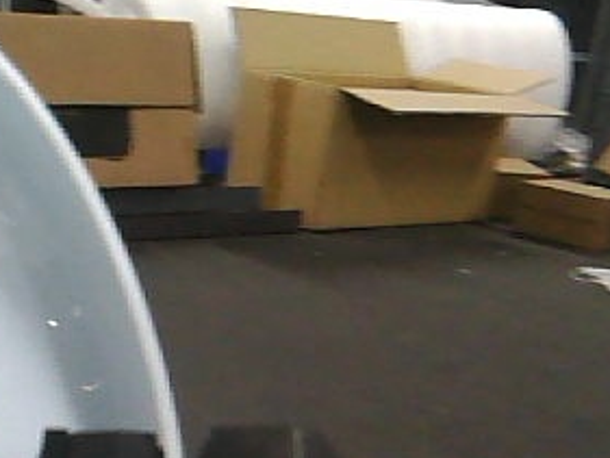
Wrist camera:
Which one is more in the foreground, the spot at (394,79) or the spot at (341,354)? spot at (341,354)
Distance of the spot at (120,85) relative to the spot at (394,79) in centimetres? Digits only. 56
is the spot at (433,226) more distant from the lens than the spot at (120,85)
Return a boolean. true
